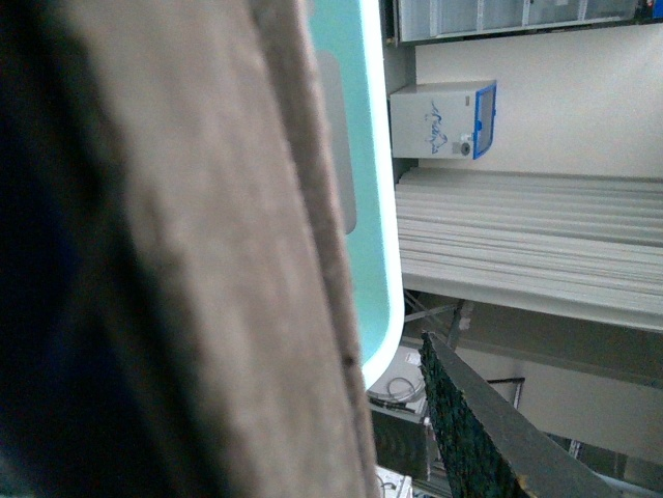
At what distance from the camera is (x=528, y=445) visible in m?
0.068

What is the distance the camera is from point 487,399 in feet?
0.253

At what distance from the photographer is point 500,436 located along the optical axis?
0.070 metres

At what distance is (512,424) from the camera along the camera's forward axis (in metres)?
0.072

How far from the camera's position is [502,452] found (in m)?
0.066

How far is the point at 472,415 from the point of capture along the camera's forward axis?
7.5 centimetres

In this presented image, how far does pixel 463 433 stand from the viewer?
0.079m
